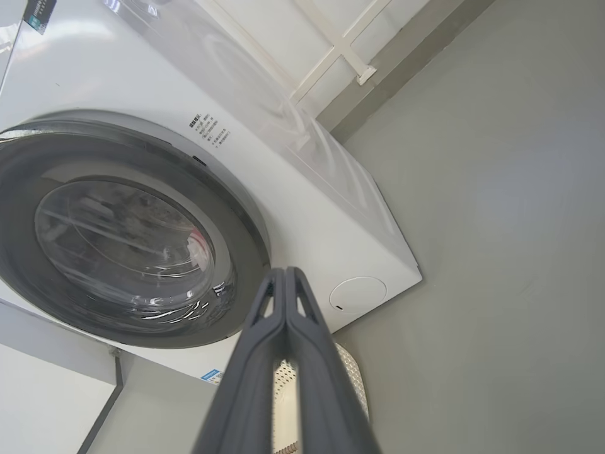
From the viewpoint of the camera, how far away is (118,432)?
3.996 ft

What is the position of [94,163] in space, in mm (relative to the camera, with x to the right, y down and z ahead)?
(-251, -77, 349)

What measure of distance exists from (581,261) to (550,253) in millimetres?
37

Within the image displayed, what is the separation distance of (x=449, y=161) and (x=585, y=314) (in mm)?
404

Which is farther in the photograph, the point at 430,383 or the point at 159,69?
the point at 430,383

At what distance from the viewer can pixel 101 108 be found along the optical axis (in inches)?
13.35

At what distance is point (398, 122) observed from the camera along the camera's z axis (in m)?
0.943

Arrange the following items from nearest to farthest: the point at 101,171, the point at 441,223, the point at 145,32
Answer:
the point at 145,32
the point at 101,171
the point at 441,223

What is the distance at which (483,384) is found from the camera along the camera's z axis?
416 mm

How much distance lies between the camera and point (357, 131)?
1074mm

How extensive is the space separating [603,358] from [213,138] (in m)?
0.503

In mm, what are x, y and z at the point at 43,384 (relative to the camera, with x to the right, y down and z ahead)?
(-1207, 741, 1297)

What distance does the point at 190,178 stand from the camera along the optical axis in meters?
0.353

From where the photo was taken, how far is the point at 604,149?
46.7 cm

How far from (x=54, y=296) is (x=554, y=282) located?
0.769 m

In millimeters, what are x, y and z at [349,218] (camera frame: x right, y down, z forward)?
(69, -12, 459)

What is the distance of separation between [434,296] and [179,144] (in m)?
0.467

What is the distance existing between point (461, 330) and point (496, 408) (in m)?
0.111

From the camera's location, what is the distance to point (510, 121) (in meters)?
0.632

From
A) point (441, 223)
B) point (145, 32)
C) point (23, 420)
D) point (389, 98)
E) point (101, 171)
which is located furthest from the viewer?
point (23, 420)

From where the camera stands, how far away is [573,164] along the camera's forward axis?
489 millimetres

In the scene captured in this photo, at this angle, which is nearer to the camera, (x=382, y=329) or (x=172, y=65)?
(x=172, y=65)

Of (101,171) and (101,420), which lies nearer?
(101,171)
